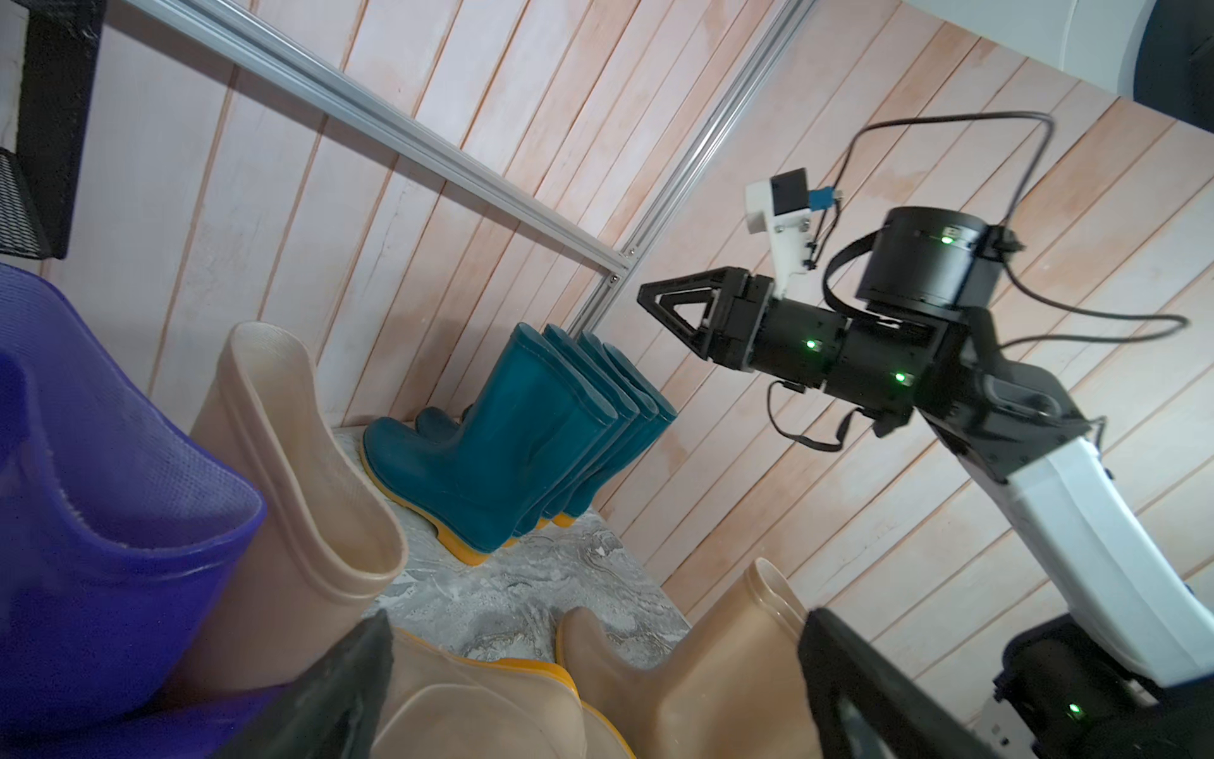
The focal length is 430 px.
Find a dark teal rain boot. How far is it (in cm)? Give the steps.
Pixel: (470, 481)
Edges: (413, 510), (559, 354)
Span in pixels = √((559 − 413)² + (510 − 354)²) = 214 px
True span ≈ 25.5 cm
Depth = focal length × true span ÷ span in pixels = 430 × 25.5 ÷ 214 = 51.2 cm
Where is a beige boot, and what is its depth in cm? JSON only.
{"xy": [718, 702], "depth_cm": 39.2}
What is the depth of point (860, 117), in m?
0.68
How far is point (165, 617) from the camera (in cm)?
15.2
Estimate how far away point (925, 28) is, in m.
0.64
